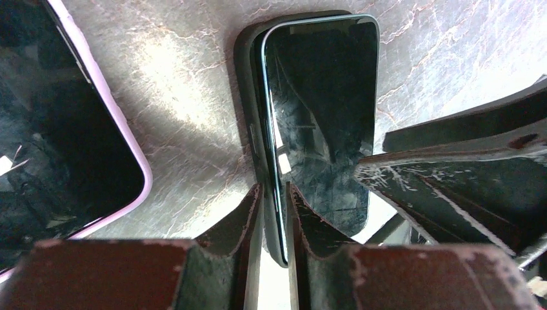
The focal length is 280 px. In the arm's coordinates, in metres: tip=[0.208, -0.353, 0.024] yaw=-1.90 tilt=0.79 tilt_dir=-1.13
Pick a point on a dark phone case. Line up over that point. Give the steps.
Dark phone case: at (246, 68)
Where the gripper would land: (271, 188)
Offset right in the picture ~ -0.012 m
Offset up in the picture ~ 0.063 m
Picture right, in the arm's axes = (cos(yaw), sin(yaw)) = (cos(-1.90), sin(-1.90)) = (-0.323, -0.946)
Picture up, in the arm's axes = (-sin(yaw), cos(yaw)) = (0.946, -0.323)
Move = offset right * picture right + offset up * picture up = -0.012 * (-0.323, -0.946) + 0.063 * (0.946, -0.323) = (0.063, -0.009) m
New position = tip + move = (0.208, -0.353) + (0.063, -0.009) = (0.271, -0.362) m
Distance to move = sqrt(0.063**2 + (-0.009)**2) = 0.064 m
Already lined up (within 0.02 m)? 0.064 >= 0.02, so no
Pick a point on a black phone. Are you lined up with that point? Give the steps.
Black phone: at (314, 59)
Where the gripper would land: (271, 188)
Offset right in the picture ~ 0.024 m
Offset up in the picture ~ 0.066 m
Picture right, in the arm's axes = (cos(yaw), sin(yaw)) = (cos(-1.90), sin(-1.90)) = (-0.323, -0.946)
Picture up, in the arm's axes = (-sin(yaw), cos(yaw)) = (0.946, -0.323)
Move = offset right * picture right + offset up * picture up = 0.024 * (-0.323, -0.946) + 0.066 * (0.946, -0.323) = (0.055, -0.044) m
New position = tip + move = (0.208, -0.353) + (0.055, -0.044) = (0.263, -0.397) m
Distance to move = sqrt(0.055**2 + (-0.044)**2) = 0.070 m
Lined up (within 0.02 m)? 0.070 >= 0.02, so no
